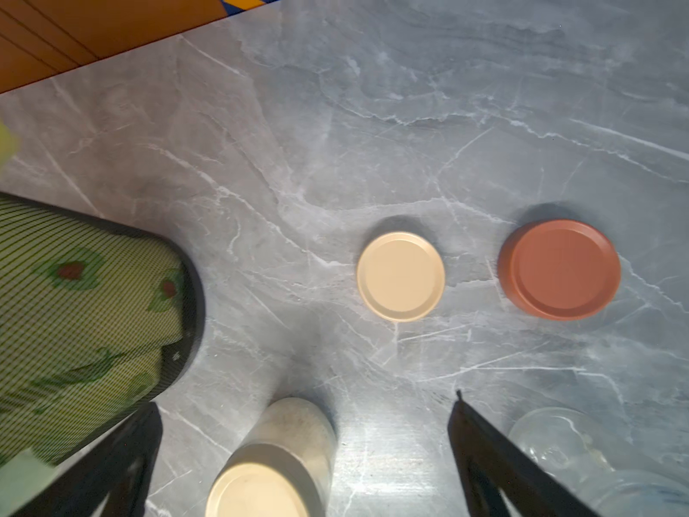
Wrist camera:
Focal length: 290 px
Would you need to slide right to line up with the bin at (35,313)?
A) No
B) Yes
A
Find the distance between the bin at (35,313) and the camera.
A) 0.11 m
B) 0.17 m
C) 0.26 m
B
